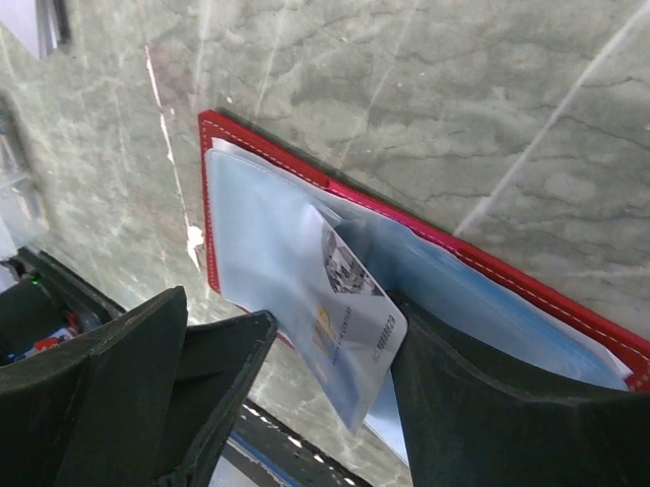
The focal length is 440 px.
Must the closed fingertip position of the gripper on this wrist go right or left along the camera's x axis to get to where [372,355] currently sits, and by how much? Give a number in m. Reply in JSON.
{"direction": "right", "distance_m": 0.030}

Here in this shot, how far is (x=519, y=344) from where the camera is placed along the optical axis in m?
0.125

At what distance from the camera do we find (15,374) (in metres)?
0.072

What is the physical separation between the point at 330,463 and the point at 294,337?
0.115 m

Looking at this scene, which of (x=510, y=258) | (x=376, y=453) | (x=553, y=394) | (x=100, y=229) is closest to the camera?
(x=553, y=394)

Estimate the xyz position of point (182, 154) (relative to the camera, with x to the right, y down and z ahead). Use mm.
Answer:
(-63, -39, 189)

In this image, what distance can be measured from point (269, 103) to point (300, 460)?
23.8 cm

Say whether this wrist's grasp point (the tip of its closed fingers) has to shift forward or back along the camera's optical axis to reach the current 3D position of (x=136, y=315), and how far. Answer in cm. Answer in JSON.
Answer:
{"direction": "back", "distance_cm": 3.6}

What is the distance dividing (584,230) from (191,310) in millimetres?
223

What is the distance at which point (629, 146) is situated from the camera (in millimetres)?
93

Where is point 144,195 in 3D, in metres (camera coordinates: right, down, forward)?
(-0.096, -0.026, 0.229)

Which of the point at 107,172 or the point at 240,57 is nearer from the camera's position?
the point at 240,57

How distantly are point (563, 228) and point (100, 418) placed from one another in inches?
4.40

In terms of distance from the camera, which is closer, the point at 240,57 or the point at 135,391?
the point at 135,391

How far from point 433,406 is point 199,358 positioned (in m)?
0.116

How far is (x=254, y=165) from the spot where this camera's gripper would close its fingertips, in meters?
0.048

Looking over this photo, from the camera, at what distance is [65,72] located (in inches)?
8.33

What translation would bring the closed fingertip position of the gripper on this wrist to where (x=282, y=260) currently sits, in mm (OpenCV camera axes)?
(-3, -11, 28)

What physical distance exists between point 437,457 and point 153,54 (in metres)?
0.164

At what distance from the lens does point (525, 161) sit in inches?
4.21

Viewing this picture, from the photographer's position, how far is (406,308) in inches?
4.86

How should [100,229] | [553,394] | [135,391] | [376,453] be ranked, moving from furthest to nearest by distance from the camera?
[100,229] → [376,453] → [135,391] → [553,394]

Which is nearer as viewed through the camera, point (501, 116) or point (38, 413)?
point (38, 413)

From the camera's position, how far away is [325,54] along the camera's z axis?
122 millimetres

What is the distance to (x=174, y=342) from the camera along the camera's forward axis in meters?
0.132

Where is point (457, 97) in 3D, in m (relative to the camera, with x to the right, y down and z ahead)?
(0.032, -0.035, 0.108)

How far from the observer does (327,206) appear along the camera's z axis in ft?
0.487
